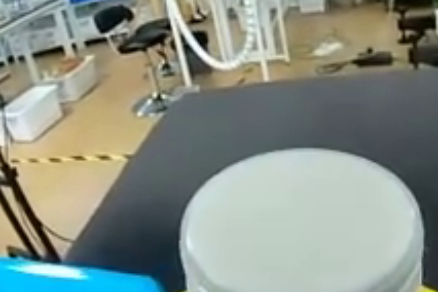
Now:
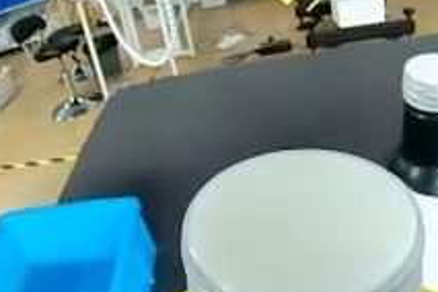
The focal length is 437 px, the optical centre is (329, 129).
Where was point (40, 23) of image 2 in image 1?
[127, 15]
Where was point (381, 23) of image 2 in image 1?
out of view
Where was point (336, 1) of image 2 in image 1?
out of view
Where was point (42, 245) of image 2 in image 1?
out of view
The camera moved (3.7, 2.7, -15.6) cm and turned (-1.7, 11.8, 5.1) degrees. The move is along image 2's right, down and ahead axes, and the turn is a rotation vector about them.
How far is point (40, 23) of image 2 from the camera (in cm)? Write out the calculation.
Match in image 1: (127, 15)
Lens distortion: too large to triangulate
Estimated depth ≈ 224.4 cm
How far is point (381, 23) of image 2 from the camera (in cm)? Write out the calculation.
Match in image 1: out of view, so can't triangulate
Estimated depth ≈ 259.3 cm
